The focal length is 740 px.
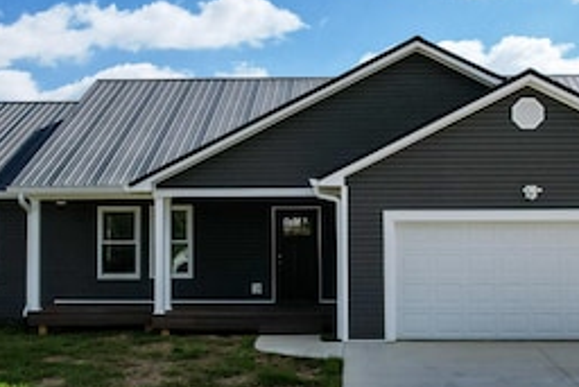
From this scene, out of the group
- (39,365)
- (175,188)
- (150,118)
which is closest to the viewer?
(39,365)

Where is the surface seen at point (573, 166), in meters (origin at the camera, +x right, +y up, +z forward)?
(4.59, 0.45, 11.87)

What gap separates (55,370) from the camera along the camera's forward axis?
34.3 ft

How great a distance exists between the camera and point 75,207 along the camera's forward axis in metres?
15.4

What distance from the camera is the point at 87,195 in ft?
47.3

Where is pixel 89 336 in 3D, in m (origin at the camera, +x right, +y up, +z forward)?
(-3.54, -2.51, 13.46)

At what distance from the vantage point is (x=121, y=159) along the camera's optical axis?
15.3 metres

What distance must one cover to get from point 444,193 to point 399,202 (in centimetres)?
75

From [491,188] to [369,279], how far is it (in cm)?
246

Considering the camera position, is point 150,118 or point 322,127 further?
point 150,118

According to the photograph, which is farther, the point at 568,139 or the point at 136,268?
the point at 136,268

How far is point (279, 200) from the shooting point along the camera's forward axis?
49.5 feet

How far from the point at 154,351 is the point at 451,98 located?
7.48 meters

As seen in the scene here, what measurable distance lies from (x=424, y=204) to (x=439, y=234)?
1.82 feet

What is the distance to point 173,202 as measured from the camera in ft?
49.4

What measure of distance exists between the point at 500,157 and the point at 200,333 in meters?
6.06

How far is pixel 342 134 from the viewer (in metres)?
14.3

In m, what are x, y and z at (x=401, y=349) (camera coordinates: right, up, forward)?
(1.71, -2.36, 11.38)

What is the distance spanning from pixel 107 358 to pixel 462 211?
5.94 m

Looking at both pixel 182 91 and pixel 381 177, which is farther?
pixel 182 91

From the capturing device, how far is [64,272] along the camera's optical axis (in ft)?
50.3

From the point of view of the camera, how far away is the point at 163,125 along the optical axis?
16758mm

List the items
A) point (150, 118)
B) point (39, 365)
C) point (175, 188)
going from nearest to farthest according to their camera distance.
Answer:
point (39, 365) < point (175, 188) < point (150, 118)
